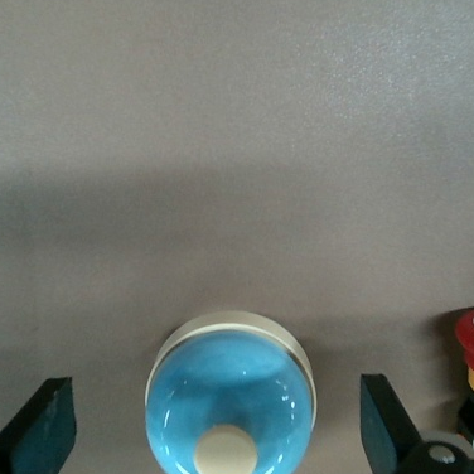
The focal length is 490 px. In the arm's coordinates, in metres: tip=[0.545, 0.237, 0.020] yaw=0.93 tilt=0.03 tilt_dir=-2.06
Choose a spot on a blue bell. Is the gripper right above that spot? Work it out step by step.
Blue bell: pixel (231, 407)
Going straight down, the gripper lands at: (216, 385)
Error right in the image ≈ 0.005 m
Error up in the image ≈ -0.004 m
Image right, in the arm's axes = (cos(yaw), sin(yaw)) = (cos(0.93), sin(0.93)) = (0.598, 0.802)
Image up, in the arm's axes = (-sin(yaw), cos(yaw)) = (-0.802, 0.598)
Move = error right × image right + error up × image up = 0.005 × (0.598, 0.802) + (-0.004) × (-0.802, 0.598) = (0.006, 0.002) m
Goal = tip + move = (0.545, 0.237) + (0.006, 0.002) = (0.551, 0.239) m
Distance to move = √(0.006² + 0.002²) = 0.006 m
Lined up (within 0.02 m)? 0.006 < 0.02, so yes
